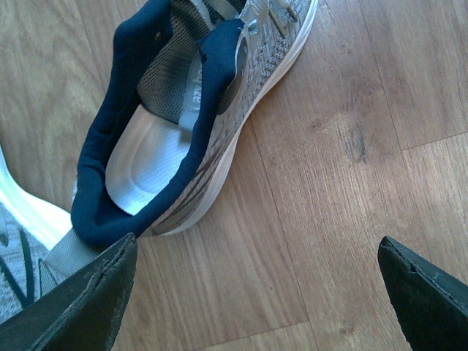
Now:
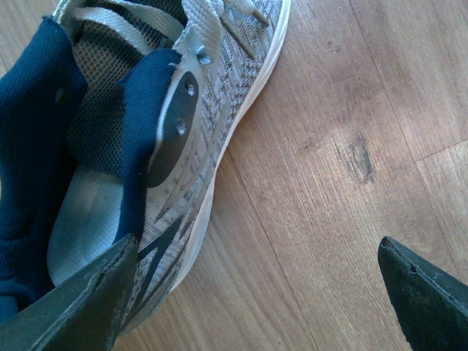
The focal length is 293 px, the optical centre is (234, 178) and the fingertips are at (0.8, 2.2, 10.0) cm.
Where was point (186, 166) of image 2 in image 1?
[234, 105]
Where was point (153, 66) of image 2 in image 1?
[227, 28]
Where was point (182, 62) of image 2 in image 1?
[243, 29]
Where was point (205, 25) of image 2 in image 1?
[259, 4]
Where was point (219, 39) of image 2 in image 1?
[265, 17]
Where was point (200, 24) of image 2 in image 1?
[256, 4]
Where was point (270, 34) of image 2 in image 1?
[297, 28]
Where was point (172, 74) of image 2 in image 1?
[239, 34]
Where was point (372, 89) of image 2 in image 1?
[373, 87]
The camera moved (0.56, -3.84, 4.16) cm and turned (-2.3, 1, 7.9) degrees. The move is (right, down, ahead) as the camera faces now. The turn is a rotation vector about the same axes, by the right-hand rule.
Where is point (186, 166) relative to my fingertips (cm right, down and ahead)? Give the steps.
In image 1: (234, 105)
Lens distortion: small
Without the rotation = (234, 105) rotated by (2.3, -1, -7.9) degrees = (218, 93)
Disparity in y = 93 - 166 = -73 px
Pixels from centre = 93 - 178 = -85 px
Depth = (focal length * move down - pixels from centre * move ahead) / disparity = (293 * (-3.84) - (-85) * 4.16) / (-73) = (-1125.12 - (-353.6)) / (-73) = -771.52 / (-73) = 10.6 cm
Right of the camera = (x - centre x) * depth / focal length = (186 - 234) * 10.6 / 293 = -1.7 cm
Down from the camera = (y - centre y) * depth / focal length = (166 - 178) * 10.6 / 293 = -0.4 cm
From the fingertips = (right, down, depth) - fingertips = (-1.7, -0.4, 10.6) - (0.8, 2.2, 10.0) = (-2.5, -2.6, 0.6) cm
Between the fingers? no
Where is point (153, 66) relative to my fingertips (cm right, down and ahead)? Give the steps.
In image 1: (227, 28)
Lens distortion: small
Without the rotation = (227, 28) rotated by (2.3, -1, -7.9) degrees = (200, 15)
Disparity in y = 15 - 66 = -51 px
Pixels from centre = 15 - 178 = -163 px
Depth = (focal length * move down - pixels from centre * move ahead) / disparity = (293 * (-3.84) - (-163) * 4.16) / (-51) = (-1125.12 - (-678.08)) / (-51) = -447.04 / (-51) = 8.8 cm
Right of the camera = (x - centre x) * depth / focal length = (153 - 234) * 8.8 / 293 = -2.4 cm
Down from the camera = (y - centre y) * depth / focal length = (66 - 178) * 8.8 / 293 = -3.4 cm
From the fingertips = (right, down, depth) - fingertips = (-2.4, -3.4, 8.8) - (0.8, 2.2, 10.0) = (-3.2, -5.6, -1.2) cm
Between the fingers? no
